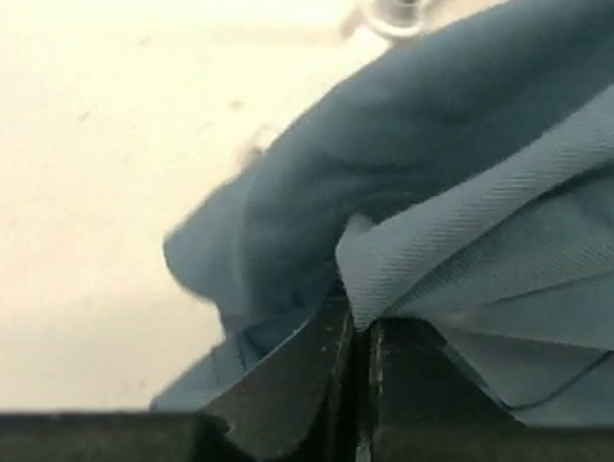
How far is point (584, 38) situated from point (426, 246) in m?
0.045

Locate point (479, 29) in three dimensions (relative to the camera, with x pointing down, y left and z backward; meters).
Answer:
(-0.035, -0.030, -0.123)

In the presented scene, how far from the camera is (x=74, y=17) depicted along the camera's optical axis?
20.97 inches

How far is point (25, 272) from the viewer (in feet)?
1.356

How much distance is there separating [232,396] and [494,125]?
0.072 metres

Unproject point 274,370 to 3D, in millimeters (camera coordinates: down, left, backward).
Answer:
(18, 4, -98)

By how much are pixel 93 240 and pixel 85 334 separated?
0.194 ft

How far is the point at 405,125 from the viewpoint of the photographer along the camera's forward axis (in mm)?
132

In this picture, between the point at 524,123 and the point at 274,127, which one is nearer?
the point at 524,123

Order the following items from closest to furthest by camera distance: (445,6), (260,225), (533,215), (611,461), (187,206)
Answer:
(611,461) < (533,215) < (260,225) < (187,206) < (445,6)

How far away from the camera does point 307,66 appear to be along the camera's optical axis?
55.6 cm

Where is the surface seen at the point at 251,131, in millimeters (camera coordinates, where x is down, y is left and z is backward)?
(-68, 37, -507)

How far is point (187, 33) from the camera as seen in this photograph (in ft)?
1.800

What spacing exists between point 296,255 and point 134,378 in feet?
0.866

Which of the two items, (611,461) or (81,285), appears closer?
(611,461)

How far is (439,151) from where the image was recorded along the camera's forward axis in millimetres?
136

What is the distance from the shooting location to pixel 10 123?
468mm

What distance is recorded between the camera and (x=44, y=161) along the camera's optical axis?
0.458 metres

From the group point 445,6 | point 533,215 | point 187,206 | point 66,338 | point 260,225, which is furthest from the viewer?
point 445,6

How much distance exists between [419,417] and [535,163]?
0.052 meters

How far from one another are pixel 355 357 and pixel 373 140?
0.043 m

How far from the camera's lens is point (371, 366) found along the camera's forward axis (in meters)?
0.098

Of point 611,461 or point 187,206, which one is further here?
point 187,206
